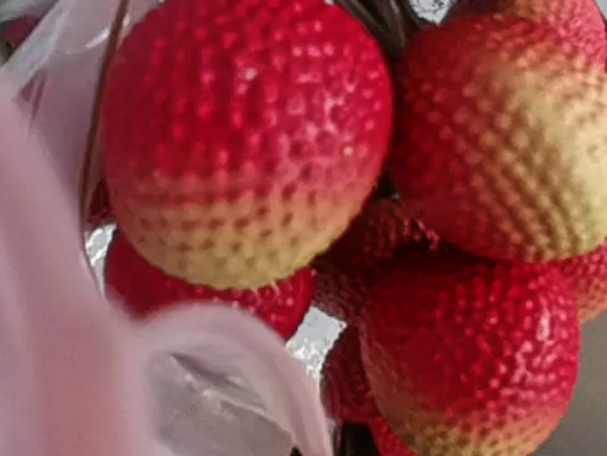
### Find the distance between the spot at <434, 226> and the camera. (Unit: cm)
7.7cm

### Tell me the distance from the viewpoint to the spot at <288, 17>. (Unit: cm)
6.4cm

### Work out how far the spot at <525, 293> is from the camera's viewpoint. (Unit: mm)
77mm

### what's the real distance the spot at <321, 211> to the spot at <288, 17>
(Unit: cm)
2.3cm

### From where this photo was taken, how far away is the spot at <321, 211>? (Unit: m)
0.066m

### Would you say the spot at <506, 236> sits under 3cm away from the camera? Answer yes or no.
no

